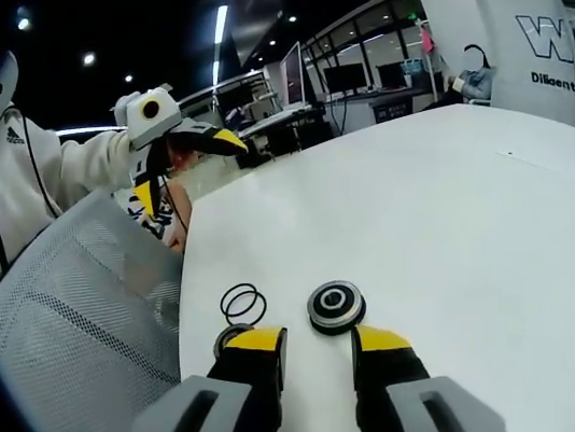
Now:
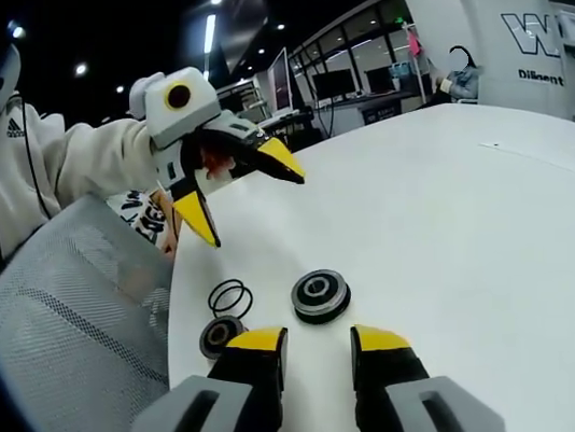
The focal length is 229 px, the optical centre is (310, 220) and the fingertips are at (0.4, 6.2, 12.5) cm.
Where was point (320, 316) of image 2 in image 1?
[335, 329]
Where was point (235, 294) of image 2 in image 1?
[248, 300]
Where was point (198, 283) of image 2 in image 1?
[209, 283]
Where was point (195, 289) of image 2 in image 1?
[206, 288]
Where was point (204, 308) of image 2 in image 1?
[215, 311]
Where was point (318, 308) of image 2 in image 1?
[334, 321]
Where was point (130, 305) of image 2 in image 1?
[138, 305]
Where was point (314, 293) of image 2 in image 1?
[331, 306]
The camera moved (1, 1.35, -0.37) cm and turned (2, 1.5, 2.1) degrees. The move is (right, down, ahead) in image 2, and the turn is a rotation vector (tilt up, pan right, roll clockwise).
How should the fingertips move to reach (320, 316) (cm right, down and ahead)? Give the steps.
Same point in image 1: (335, 329)
Lens distortion: too large to triangulate
Estimated depth ≈ 14.9 cm
Right of the camera ≈ 0.7 cm
Down from the camera ≈ 6.7 cm
From the fingertips = (right, down, depth) - fingertips = (0.7, 6.7, 14.9) - (0.4, 6.2, 12.5) = (0.3, 0.5, 2.4) cm
Is that point where the fingertips would close? no
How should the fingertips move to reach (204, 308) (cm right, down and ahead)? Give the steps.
Same point in image 1: (215, 311)
Lens distortion: noticeable, but triangulation still works here
Without the rotation = (215, 311) rotated by (-2, -1.5, -2.1) degrees = (210, 325)
Disparity in y = 325 - 308 = 17 px
Pixels from centre = 325 - 220 = 105 px
Depth = (focal length · move down - pixels from centre · move ahead) / disparity = (229 · 1.35 - 105 · (-0.37)) / 17 = (309.15 - (-38.85)) / 17 = 348 / 17 = 20.5 cm
Right of the camera ≈ -11.0 cm
Down from the camera ≈ 9.1 cm
From the fingertips = (right, down, depth) - fingertips = (-11.0, 9.1, 20.5) - (0.4, 6.2, 12.5) = (-11.4, 2.9, 8.0) cm
Is that point where the fingertips would close? no
